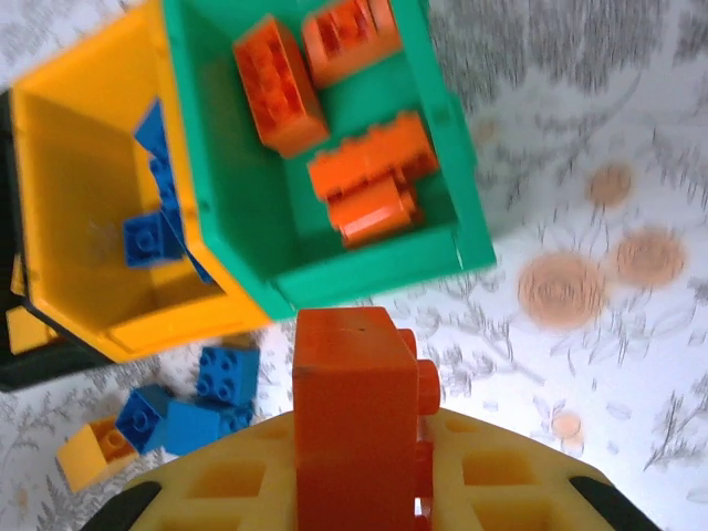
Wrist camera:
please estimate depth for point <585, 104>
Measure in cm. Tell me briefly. Around 21 cm.
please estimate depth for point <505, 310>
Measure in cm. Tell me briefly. Around 22 cm.
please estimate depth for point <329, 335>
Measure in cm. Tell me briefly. Around 7 cm.
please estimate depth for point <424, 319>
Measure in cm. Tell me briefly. Around 24 cm.
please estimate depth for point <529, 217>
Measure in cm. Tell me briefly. Around 22 cm.
